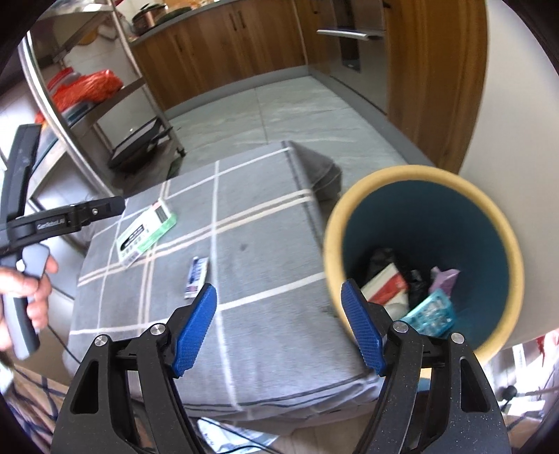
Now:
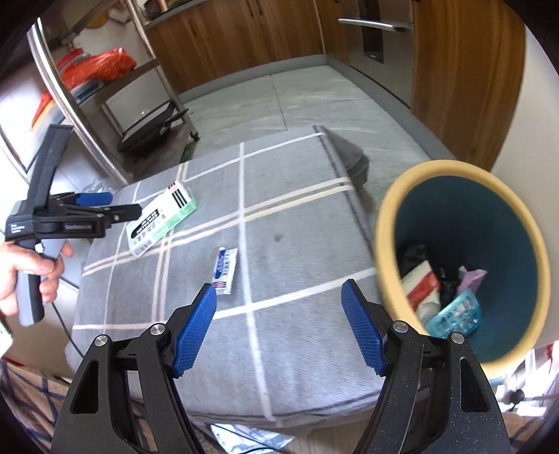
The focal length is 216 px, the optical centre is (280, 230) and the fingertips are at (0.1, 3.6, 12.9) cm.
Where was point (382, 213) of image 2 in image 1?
[331, 221]
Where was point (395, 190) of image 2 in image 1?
[347, 199]
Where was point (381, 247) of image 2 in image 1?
[328, 252]
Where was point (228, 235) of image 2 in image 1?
[202, 246]
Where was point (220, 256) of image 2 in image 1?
[193, 264]
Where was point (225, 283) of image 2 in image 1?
[197, 288]
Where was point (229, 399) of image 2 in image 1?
[201, 389]
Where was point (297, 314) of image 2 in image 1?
[257, 313]
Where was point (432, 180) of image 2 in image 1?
[390, 186]
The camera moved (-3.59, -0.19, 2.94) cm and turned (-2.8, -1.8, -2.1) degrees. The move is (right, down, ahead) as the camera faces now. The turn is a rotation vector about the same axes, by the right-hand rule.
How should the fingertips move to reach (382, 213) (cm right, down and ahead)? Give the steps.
Same point in image 1: (331, 221)
Lens distortion: too large to triangulate
Estimated depth ≈ 18.8 cm
Right of the camera ≈ 9.7 cm
Down from the camera ≈ -1.6 cm
From the fingertips = (right, down, depth) - fingertips = (9.7, -1.6, 18.8) - (0.1, 3.6, 12.9) = (9.6, -5.2, 5.9) cm
If I closed now, would that point be between the fingertips? no
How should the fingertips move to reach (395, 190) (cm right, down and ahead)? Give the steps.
Same point in image 1: (347, 199)
Lens distortion: too large to triangulate
Estimated depth ≈ 20.0 cm
Right of the camera ≈ 12.1 cm
Down from the camera ≈ -4.2 cm
From the fingertips = (right, down, depth) - fingertips = (12.1, -4.2, 20.0) - (0.1, 3.6, 12.9) = (12.0, -7.8, 7.1) cm
If I closed now, would that point be between the fingertips? no
